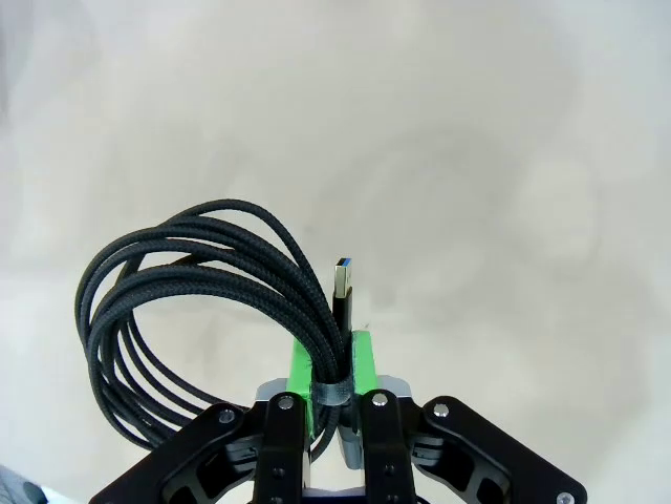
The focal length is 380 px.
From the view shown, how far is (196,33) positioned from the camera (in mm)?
207

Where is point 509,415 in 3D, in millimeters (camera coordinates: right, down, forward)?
(140, 123, 264)

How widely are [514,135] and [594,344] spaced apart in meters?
0.177

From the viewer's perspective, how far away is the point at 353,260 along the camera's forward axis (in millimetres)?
239

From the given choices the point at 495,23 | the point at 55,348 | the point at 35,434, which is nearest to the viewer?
the point at 495,23

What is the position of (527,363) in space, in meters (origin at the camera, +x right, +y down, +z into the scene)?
(0.146, 0.078, 0.253)

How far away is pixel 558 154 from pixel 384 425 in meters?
0.216

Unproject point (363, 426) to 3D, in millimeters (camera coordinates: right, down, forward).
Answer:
(8, 44, 95)

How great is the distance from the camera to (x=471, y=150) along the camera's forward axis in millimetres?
220

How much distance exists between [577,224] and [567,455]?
218mm

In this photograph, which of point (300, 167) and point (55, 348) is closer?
point (300, 167)

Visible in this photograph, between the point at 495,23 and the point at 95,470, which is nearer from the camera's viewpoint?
the point at 495,23

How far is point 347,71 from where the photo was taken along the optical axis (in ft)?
0.694

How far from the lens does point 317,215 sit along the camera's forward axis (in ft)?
0.766

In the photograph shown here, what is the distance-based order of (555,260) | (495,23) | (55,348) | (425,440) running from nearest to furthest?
(425,440) < (495,23) < (555,260) < (55,348)

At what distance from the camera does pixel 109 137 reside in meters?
0.225

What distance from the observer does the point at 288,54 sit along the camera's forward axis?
21.0 centimetres

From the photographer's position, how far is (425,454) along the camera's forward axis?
0.329ft

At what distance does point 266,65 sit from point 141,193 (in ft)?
0.390

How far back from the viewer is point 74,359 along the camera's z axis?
0.269 metres

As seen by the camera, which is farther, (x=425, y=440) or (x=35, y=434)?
(x=35, y=434)

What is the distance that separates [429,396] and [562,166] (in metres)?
0.188

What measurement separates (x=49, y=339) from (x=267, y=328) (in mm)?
210
